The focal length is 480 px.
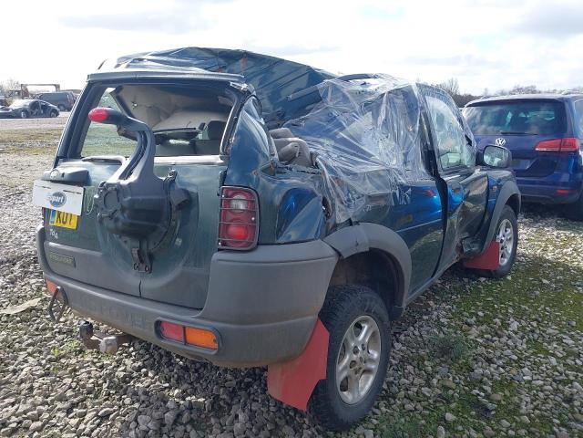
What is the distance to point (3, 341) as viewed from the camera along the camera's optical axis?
11.7ft

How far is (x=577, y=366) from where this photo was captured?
11.1 ft

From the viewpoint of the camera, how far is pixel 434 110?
386cm

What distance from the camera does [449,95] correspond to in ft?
14.2

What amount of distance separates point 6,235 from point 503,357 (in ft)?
19.0

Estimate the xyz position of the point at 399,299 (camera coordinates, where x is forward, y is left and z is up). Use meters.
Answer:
(3.08, -0.69, -0.51)

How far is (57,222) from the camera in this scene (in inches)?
112

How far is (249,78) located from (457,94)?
2170 centimetres

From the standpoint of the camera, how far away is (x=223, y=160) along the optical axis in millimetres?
2213

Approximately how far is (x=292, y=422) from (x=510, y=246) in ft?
11.2

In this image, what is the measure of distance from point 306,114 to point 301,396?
5.90ft

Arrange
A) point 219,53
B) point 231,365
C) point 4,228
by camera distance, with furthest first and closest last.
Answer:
point 4,228 → point 219,53 → point 231,365

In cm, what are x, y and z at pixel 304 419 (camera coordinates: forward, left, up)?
(273, -7, -113)

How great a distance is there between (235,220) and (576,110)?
669 centimetres

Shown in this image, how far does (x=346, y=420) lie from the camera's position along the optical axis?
2604mm

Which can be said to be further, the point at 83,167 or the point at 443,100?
the point at 443,100

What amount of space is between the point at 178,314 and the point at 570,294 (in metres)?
4.01

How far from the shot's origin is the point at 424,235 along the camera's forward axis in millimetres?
3299

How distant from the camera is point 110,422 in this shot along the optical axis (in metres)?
2.75

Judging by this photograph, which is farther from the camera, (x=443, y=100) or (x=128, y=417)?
(x=443, y=100)

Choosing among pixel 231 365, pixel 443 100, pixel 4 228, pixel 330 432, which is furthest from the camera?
pixel 4 228

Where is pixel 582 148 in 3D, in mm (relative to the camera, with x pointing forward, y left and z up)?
(6840, -4117, 999)
